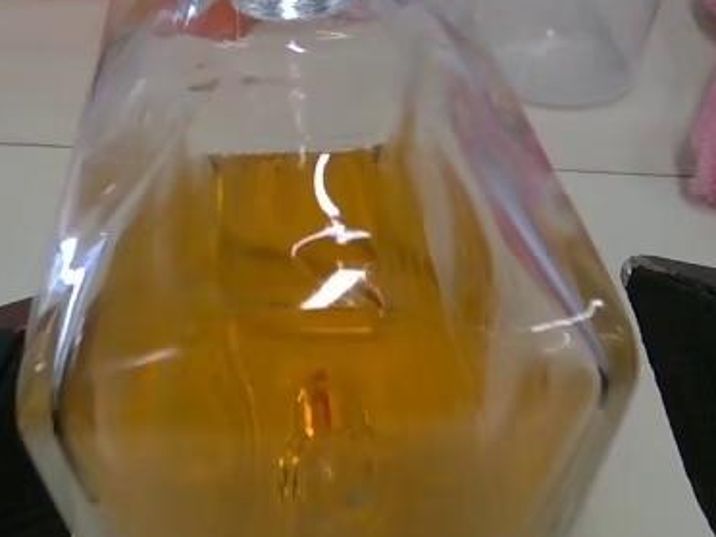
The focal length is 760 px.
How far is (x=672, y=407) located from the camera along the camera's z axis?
92 millimetres

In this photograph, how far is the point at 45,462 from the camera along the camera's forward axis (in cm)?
6.9

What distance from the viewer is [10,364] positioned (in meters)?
0.068

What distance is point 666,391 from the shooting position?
0.305ft

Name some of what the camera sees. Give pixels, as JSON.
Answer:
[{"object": "square bottle", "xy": [332, 399]}]

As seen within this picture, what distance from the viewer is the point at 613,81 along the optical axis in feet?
0.923

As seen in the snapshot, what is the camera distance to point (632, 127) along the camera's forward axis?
279 millimetres

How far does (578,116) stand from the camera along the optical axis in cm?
28.3

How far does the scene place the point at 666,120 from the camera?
28.2cm

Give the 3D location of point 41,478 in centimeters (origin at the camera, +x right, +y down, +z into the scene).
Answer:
(-3.0, 2.0, 7.0)
